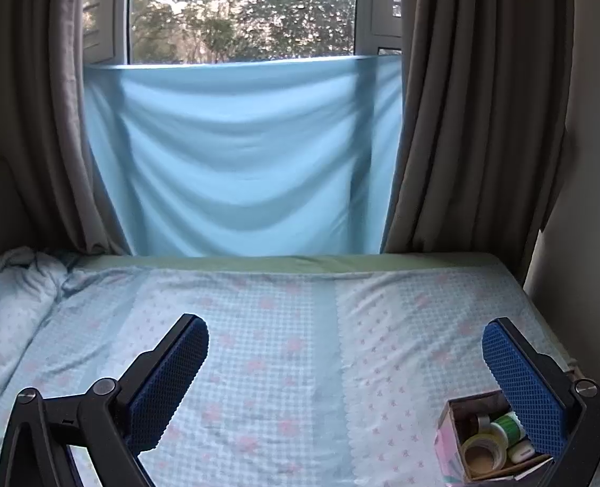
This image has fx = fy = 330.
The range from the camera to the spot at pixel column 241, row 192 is 1196 mm.
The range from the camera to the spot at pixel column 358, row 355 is 727 mm.
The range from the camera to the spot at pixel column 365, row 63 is 951 mm.
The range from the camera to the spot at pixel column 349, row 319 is 828 mm.
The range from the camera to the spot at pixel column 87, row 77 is 947 mm.
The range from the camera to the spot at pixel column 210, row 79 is 991 mm.
